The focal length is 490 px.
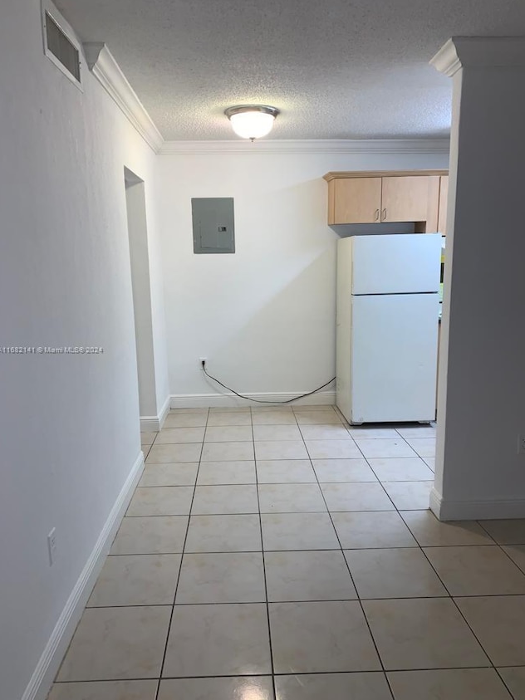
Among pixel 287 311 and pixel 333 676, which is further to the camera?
pixel 287 311

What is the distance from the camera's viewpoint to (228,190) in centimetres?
437

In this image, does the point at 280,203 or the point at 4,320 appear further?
the point at 280,203

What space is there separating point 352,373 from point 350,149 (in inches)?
79.0

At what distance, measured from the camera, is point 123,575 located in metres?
2.21

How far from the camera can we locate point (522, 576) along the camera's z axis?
2160 mm

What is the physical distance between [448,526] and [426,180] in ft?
9.28

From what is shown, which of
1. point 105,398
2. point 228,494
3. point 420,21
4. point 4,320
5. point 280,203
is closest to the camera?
point 4,320

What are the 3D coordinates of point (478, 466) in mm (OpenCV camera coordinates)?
(1147, 619, 2602)

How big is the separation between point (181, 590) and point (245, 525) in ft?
1.93

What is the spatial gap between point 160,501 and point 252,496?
1.78 ft

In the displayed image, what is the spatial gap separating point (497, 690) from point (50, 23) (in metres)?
2.84

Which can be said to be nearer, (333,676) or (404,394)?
(333,676)

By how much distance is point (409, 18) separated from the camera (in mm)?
2027

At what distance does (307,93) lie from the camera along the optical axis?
2.97 meters

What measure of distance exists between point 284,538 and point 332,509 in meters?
0.41

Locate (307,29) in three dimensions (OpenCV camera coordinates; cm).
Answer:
(20, -139, 212)

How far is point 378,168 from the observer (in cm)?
440

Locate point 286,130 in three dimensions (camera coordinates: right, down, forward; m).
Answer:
(0.19, -1.74, 3.88)

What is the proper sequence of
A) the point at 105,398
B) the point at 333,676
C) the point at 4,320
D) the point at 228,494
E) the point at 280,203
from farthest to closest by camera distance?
the point at 280,203 > the point at 228,494 > the point at 105,398 > the point at 333,676 > the point at 4,320

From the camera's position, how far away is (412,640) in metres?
1.80

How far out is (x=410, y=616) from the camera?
6.31 feet

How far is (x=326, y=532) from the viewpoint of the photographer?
2.53 m
